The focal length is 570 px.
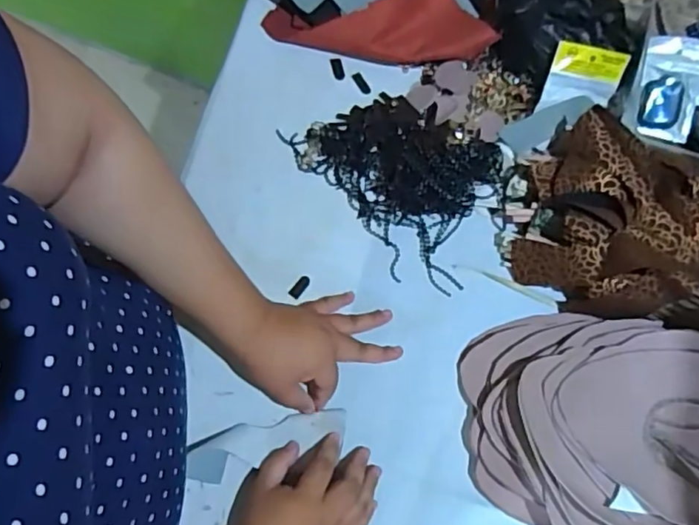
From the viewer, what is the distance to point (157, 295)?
0.486m

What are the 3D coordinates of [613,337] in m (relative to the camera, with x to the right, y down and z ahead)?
(0.264, 0.076, 0.600)

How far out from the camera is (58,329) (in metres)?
0.271

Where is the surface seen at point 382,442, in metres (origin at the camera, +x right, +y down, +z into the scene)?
(0.034, 0.191, 0.604)

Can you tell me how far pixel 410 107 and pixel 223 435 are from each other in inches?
16.51

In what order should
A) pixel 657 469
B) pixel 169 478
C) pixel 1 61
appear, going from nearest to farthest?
1. pixel 1 61
2. pixel 169 478
3. pixel 657 469

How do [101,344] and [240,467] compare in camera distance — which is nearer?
[101,344]

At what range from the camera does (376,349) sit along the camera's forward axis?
23.07 inches

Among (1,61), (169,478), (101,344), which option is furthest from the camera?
(169,478)

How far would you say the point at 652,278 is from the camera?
0.594 meters

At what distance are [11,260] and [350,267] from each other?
0.418m

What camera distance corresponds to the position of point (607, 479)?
1.768 ft

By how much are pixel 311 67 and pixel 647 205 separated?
393 mm

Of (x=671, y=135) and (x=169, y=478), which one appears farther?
(x=671, y=135)

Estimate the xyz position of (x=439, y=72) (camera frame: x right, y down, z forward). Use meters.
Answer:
(0.102, -0.220, 0.685)

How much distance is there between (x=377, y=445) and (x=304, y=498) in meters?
0.111

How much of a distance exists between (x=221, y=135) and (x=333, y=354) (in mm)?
285

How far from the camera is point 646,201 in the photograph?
606 millimetres

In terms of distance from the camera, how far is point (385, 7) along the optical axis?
2.150ft

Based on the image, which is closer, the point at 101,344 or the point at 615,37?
the point at 101,344

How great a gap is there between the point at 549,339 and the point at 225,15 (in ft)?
3.378

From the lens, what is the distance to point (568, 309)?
2.100ft

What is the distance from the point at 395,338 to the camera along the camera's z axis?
62.6cm
